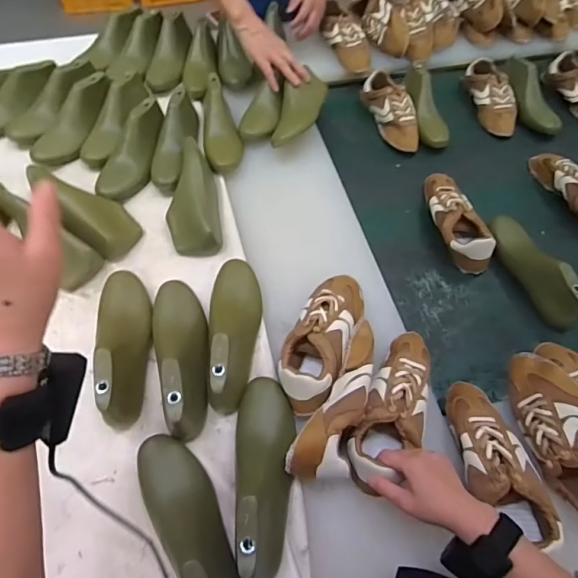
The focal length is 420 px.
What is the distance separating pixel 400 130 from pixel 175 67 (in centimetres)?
55.2

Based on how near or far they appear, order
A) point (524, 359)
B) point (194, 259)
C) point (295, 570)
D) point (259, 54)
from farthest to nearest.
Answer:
1. point (259, 54)
2. point (194, 259)
3. point (524, 359)
4. point (295, 570)

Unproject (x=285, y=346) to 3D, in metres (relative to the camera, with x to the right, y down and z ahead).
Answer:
(-0.005, 0.084, 0.611)

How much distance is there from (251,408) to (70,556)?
10.98 inches

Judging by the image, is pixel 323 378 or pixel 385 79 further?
pixel 385 79

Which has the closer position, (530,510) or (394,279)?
(530,510)

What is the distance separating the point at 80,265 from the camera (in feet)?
2.299

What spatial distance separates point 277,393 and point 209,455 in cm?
12.3

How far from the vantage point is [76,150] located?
862mm

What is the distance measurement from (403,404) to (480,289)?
346 mm

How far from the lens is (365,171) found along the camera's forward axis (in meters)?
0.900

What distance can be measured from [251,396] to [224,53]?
32.98 inches

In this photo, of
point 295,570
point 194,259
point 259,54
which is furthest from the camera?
point 259,54

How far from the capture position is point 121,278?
673 millimetres

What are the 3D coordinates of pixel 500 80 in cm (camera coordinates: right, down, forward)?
(51.6, -50.9, 102.3)

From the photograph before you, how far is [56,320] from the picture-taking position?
2.218 feet

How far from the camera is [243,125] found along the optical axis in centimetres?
91.5

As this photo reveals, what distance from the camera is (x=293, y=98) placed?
0.885m

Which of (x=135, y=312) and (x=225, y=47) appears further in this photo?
(x=225, y=47)

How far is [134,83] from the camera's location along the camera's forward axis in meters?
0.881

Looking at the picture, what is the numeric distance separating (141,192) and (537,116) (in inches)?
37.57

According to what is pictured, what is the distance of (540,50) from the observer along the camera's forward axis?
120.7 cm

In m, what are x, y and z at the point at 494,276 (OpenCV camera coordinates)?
(0.387, -0.023, 0.790)
